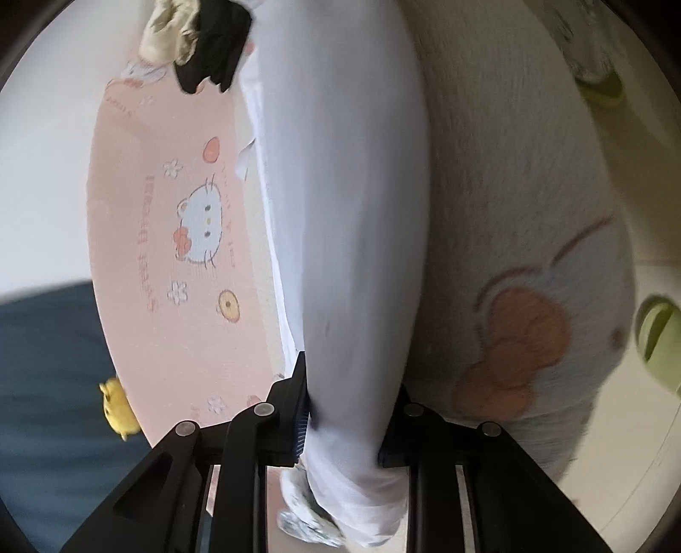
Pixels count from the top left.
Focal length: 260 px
Operator: From this vantage point, how far off is the point at column 239, row 481, in centimetres?
Robot: 4.2
Operator: Distance from camera to the point at column 369, row 419: does it exceed 20 cm? True or false?
Robot: False
Operator: Under 8 cm from the camera, the point at column 227, row 488? True or false?
Robot: True
